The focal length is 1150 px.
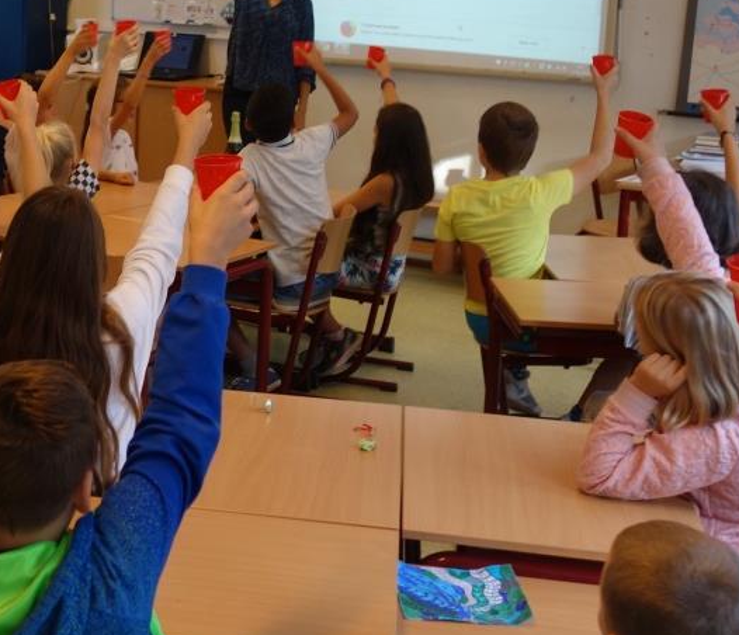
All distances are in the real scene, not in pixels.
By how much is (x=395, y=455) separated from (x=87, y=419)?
103 centimetres

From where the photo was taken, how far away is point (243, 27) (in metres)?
5.81

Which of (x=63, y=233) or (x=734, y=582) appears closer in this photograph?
(x=734, y=582)

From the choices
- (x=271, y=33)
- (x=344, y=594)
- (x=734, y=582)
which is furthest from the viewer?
(x=271, y=33)

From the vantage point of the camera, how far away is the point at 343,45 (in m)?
6.59

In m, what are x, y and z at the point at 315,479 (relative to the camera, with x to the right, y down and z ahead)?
(-0.10, 0.29, 2.09)

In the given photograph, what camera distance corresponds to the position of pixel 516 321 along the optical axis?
121 inches

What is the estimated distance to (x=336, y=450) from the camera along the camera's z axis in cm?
222

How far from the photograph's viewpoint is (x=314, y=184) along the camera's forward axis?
14.0 ft

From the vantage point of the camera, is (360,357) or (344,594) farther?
(360,357)

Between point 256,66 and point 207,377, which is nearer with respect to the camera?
point 207,377

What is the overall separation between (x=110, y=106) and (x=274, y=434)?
6.52 feet

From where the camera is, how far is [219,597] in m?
1.69

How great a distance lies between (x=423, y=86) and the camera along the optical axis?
647cm

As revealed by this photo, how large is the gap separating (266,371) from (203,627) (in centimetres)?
239

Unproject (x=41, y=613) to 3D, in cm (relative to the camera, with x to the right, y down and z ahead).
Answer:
(-32, 29, 114)

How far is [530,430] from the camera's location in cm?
241

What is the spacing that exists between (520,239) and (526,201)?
13 cm

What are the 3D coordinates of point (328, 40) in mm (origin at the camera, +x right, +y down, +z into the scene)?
(-240, -1610, 6630)

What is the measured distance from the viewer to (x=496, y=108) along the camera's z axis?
3733 millimetres

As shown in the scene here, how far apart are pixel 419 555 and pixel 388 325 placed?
8.73ft

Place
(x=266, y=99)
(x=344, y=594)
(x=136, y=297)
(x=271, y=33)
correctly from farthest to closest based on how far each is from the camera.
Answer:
1. (x=271, y=33)
2. (x=266, y=99)
3. (x=136, y=297)
4. (x=344, y=594)

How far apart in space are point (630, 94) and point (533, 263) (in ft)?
8.84
